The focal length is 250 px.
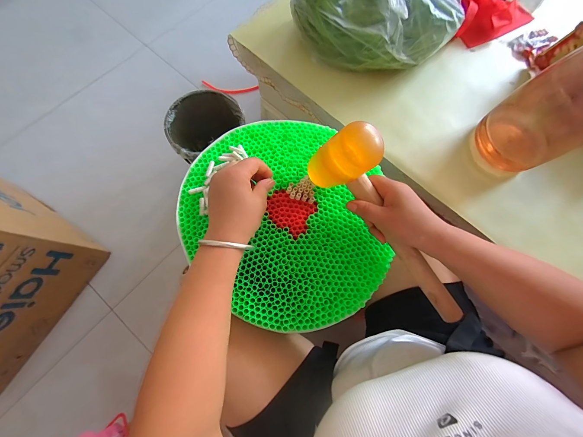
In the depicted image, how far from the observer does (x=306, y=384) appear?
469mm

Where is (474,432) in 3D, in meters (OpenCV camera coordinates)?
(0.152, 0.178, 0.207)

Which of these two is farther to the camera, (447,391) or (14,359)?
(14,359)

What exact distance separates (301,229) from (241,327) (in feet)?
0.575

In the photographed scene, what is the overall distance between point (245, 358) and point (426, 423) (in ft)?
0.775

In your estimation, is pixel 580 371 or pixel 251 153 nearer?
pixel 580 371

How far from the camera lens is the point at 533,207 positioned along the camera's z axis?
1.470 feet

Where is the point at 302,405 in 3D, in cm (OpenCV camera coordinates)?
(2.0, 34.1, 45.3)

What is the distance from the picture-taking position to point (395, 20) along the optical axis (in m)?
0.414

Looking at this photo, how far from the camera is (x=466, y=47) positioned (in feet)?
1.750

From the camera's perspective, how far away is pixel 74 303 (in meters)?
0.820

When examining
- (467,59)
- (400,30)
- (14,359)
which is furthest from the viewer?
(14,359)

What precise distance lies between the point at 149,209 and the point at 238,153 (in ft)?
2.179

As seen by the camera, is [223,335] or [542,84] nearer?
[223,335]

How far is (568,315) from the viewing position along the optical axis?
254mm

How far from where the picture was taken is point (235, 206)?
28.5cm

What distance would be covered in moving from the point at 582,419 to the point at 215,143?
0.516 meters

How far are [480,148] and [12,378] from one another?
1.338m

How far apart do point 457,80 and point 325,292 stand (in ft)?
1.751

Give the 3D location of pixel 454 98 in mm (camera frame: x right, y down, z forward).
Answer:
(338, -249, 518)

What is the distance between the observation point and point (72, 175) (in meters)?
0.915

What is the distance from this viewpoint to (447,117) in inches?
19.52

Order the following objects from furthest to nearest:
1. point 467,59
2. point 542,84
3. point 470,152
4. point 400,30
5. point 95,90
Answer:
point 95,90
point 467,59
point 470,152
point 400,30
point 542,84
